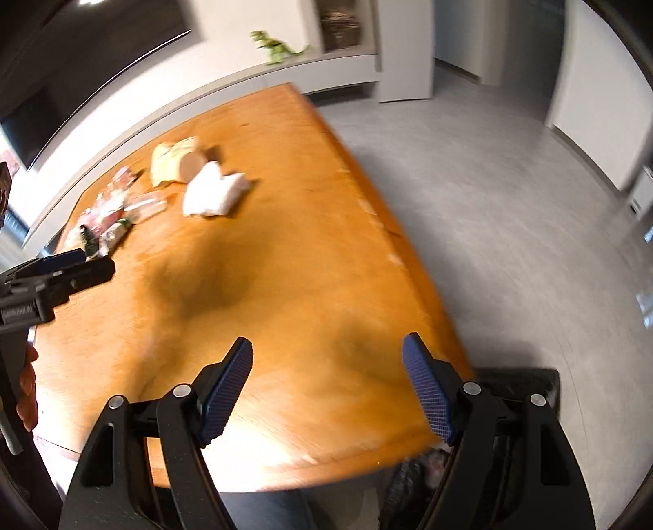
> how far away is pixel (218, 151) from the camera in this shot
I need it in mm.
346 millimeters
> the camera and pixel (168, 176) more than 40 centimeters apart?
No
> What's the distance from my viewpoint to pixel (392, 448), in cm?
13.5 centimeters
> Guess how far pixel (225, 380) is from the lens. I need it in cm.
7.9 centimeters
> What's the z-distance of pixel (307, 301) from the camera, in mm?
198 millimeters
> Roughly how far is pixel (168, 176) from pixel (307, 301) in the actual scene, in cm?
27.8 centimeters
